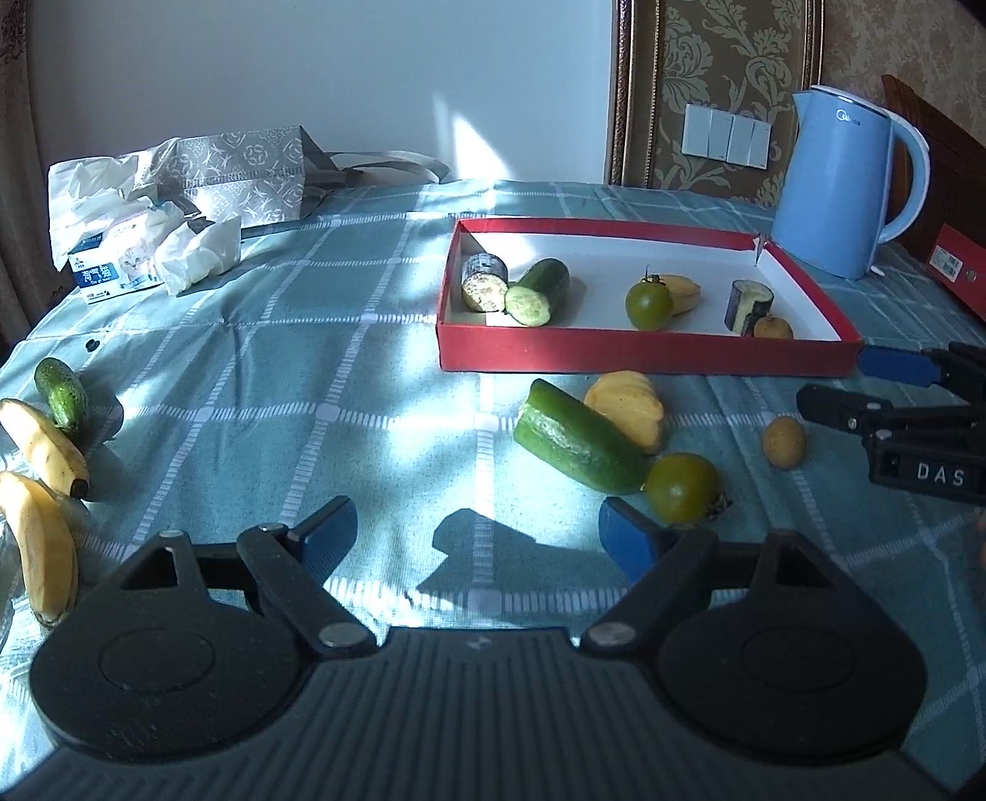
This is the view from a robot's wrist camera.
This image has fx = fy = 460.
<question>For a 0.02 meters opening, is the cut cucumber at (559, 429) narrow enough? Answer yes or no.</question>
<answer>no</answer>
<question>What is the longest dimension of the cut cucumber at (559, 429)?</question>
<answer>about 0.068 meters</answer>
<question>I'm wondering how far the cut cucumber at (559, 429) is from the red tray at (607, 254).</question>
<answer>about 0.258 meters</answer>
